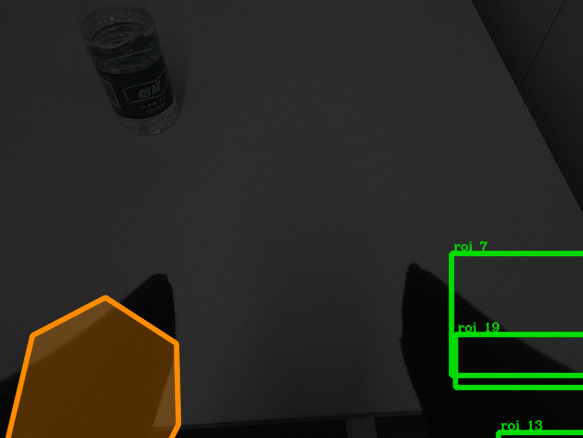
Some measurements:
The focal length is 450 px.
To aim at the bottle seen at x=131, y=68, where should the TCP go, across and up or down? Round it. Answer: 13 cm to the left and 2 cm up
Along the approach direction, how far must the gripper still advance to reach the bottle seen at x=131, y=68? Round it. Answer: Approx. 30 cm
